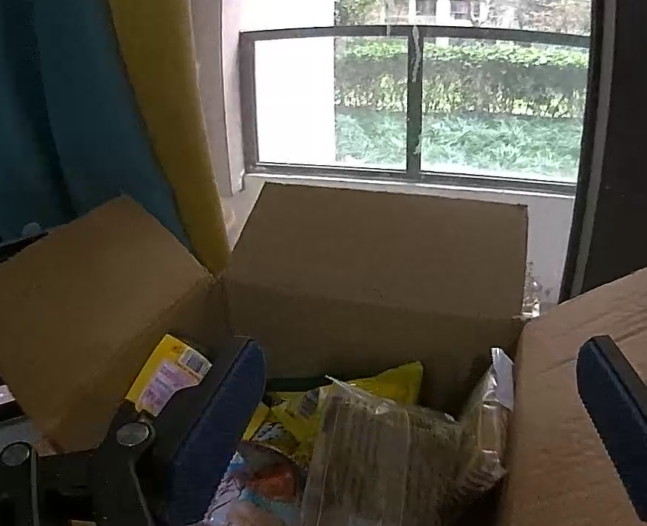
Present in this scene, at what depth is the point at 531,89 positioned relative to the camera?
1531mm

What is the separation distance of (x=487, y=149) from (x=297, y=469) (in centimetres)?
169.6

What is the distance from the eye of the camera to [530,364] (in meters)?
0.276

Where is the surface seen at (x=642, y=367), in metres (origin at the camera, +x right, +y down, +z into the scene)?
(0.165, 0.061, 0.200)

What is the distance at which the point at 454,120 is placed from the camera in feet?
5.577

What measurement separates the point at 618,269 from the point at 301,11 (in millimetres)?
1776

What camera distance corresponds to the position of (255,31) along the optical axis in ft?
5.965

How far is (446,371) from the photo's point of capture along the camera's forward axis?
1.224ft

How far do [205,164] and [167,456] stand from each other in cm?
38.5

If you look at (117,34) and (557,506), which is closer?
(557,506)

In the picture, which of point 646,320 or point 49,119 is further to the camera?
point 49,119

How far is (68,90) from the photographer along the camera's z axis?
1.192 feet

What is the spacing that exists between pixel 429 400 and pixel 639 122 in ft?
0.981

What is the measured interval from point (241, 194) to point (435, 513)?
6.415 ft

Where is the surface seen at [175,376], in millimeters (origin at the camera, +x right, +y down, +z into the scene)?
(-118, 89, 344)

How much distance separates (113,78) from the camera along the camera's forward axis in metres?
0.346

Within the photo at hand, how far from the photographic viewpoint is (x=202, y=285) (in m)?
0.412

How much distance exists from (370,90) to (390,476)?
1.735 metres

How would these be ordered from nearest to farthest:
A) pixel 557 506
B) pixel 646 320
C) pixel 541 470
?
1. pixel 557 506
2. pixel 541 470
3. pixel 646 320

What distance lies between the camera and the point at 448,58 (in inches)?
63.03

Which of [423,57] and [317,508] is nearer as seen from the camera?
[317,508]

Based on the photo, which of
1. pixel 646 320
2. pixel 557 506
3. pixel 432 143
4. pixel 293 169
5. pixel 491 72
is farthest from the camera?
pixel 293 169

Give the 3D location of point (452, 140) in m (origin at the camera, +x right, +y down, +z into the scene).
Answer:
(0.504, -0.485, 1.742)
